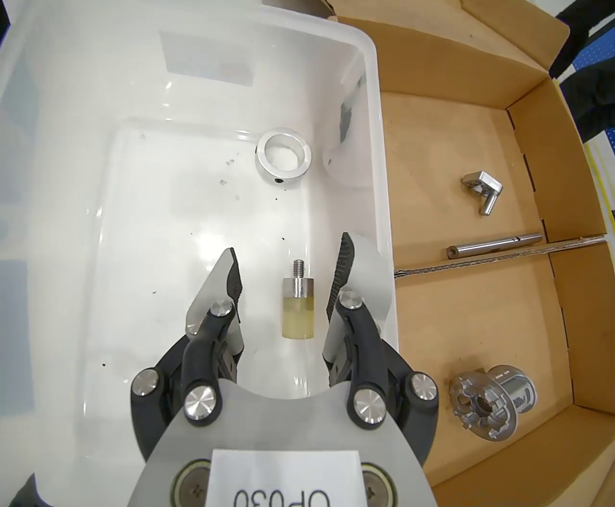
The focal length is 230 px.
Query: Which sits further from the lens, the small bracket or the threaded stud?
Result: The small bracket is farther.
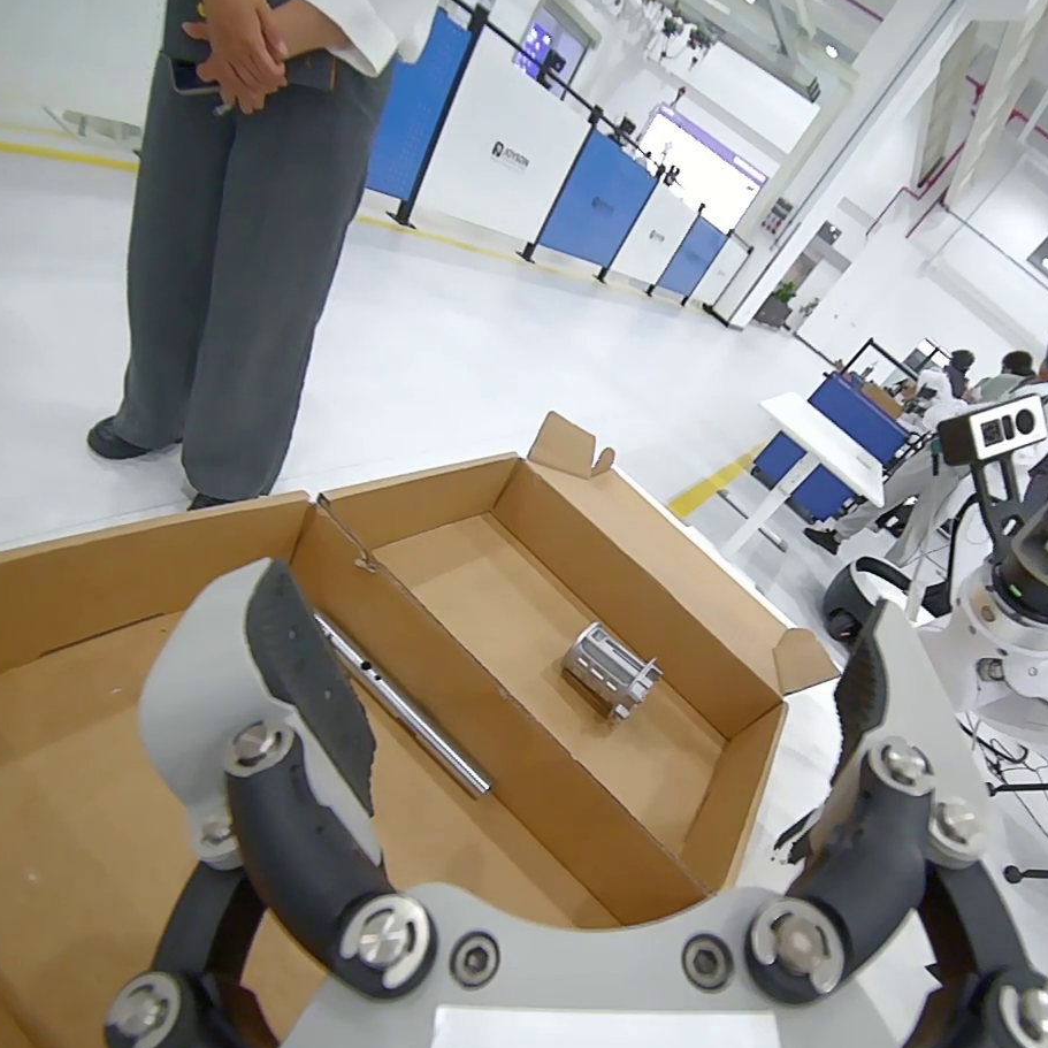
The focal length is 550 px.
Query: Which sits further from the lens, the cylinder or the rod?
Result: The cylinder is farther.
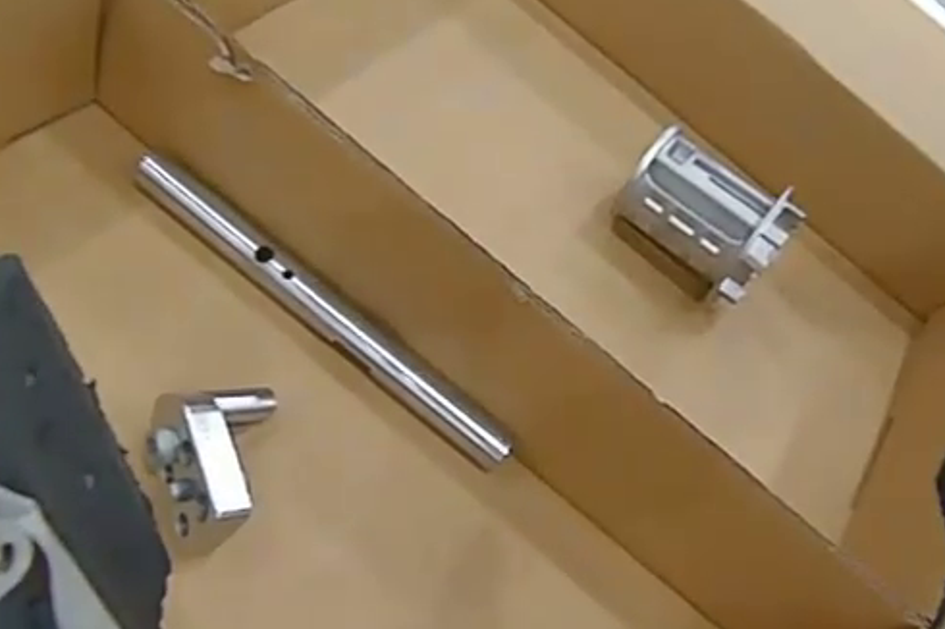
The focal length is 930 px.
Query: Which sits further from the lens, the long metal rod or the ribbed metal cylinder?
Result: The ribbed metal cylinder is farther.
